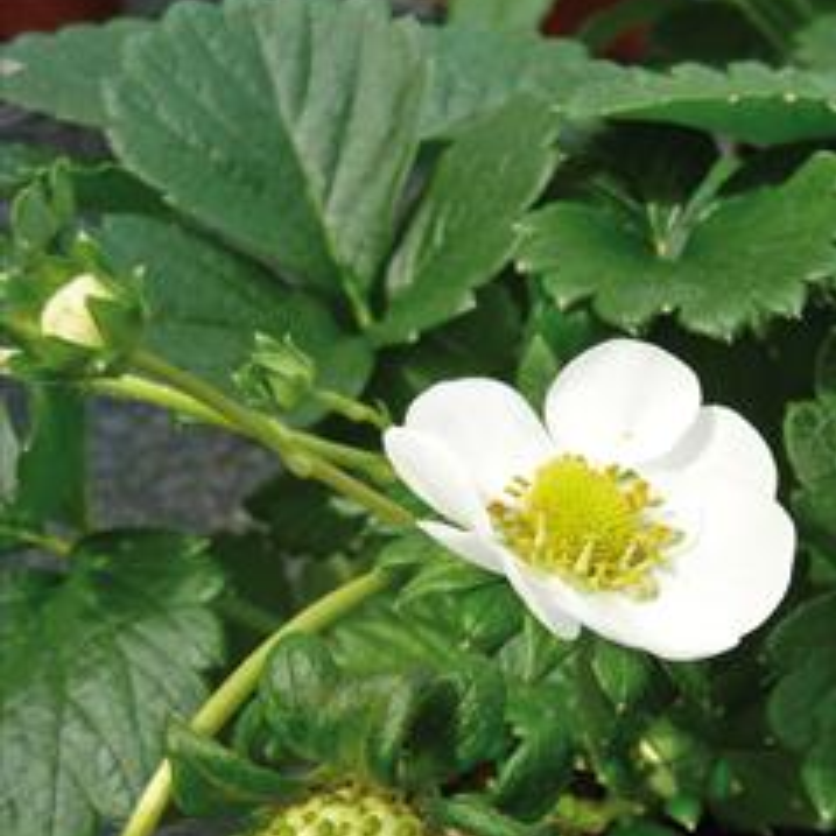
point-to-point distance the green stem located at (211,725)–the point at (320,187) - 7.8 centimetres
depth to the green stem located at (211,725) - 25.4 centimetres
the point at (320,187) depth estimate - 31.1 centimetres
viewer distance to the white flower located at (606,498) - 25.5 centimetres
